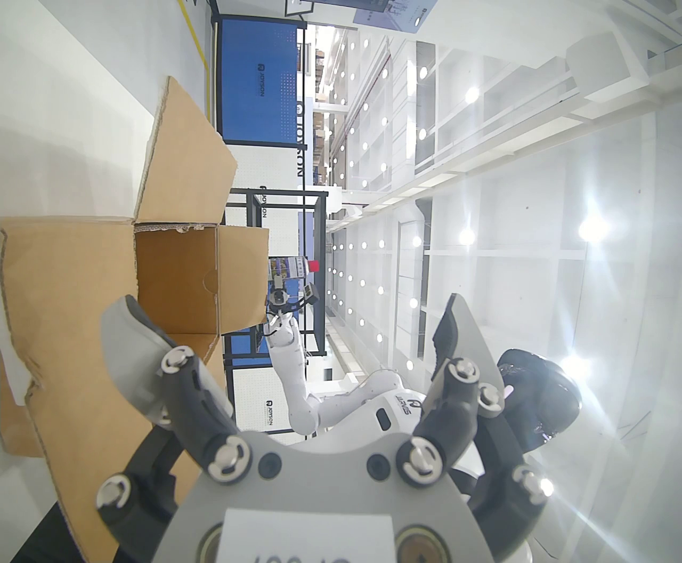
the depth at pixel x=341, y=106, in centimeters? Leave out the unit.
644.3
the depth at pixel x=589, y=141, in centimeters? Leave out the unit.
324.3
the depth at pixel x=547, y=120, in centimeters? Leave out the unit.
339.0
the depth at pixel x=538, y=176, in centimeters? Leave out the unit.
378.4
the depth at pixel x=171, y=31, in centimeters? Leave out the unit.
177.9
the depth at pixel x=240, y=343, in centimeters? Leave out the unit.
329.6
